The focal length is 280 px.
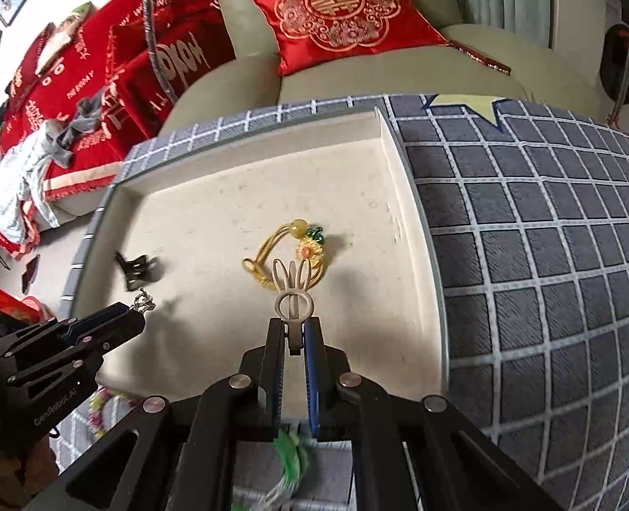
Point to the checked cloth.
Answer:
[548,256]

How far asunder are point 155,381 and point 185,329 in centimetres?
4.9

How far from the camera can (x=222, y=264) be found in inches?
7.79

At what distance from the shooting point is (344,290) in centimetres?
16.9

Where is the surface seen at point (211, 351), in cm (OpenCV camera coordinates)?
(-6.7, 6.4, 16.8)

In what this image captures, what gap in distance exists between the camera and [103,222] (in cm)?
23.3

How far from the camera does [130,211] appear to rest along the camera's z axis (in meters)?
0.265

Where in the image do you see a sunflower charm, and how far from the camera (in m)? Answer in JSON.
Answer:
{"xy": [309, 250], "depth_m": 0.175}

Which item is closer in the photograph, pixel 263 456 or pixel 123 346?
pixel 263 456

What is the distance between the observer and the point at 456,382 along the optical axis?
0.424 ft

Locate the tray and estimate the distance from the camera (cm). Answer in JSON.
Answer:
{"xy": [408, 202], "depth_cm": 16.9}

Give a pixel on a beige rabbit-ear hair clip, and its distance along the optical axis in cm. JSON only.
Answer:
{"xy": [293, 293], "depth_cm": 13.5}

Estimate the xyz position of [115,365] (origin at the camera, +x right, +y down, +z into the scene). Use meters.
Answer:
(-0.168, 0.095, 0.180)

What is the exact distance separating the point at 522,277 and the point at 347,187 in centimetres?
14.3

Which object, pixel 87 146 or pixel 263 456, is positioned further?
pixel 87 146

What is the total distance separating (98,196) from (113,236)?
104.3cm

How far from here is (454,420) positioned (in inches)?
2.22

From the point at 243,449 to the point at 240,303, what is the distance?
0.098m

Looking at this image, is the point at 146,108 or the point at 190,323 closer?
the point at 190,323

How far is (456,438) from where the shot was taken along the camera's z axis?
0.171 ft

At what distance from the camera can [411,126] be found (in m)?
0.225
